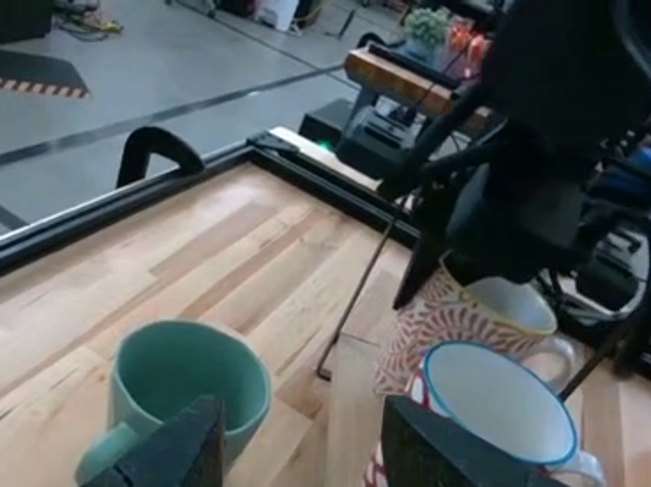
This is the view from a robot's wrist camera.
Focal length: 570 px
Input: To set a cup at the far right of the pair in the image, next to which object should it go, the red-patterned mug at x=493, y=311 or the teal-green mug at x=182, y=362?
Options: the teal-green mug | the red-patterned mug
Output: the red-patterned mug
Input: If the robot grabbed the handle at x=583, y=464 when it meant to grab the teal-green mug at x=182, y=362, did it err to the left or right?
Options: left | right
Output: right
Input: Ranking the objects by how close they appear to the image's bottom edge, closest first, does the handle rank above the teal-green mug at x=182, y=362?
Options: no | yes
Output: yes
Input: If you stood in front of the camera looking at it, would the handle be on your right?
Options: no | yes
Output: no
Input: If this photo were rotated a quarter turn clockwise, which part would the red-patterned mug at x=493, y=311 end up in, bottom or top?
Options: top | bottom
Output: bottom
